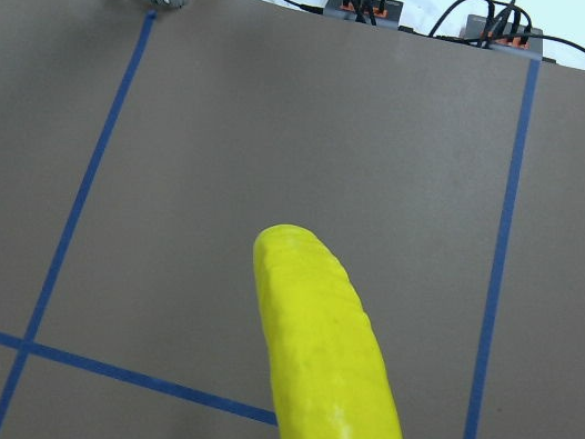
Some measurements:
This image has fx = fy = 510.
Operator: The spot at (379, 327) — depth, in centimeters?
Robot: 45.3
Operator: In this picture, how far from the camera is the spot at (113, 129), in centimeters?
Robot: 52.1
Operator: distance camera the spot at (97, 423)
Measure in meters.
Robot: 0.442
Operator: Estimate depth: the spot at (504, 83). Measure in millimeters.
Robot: 514
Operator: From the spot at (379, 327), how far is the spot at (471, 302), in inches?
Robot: 3.4
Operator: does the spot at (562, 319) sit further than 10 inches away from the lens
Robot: Yes.
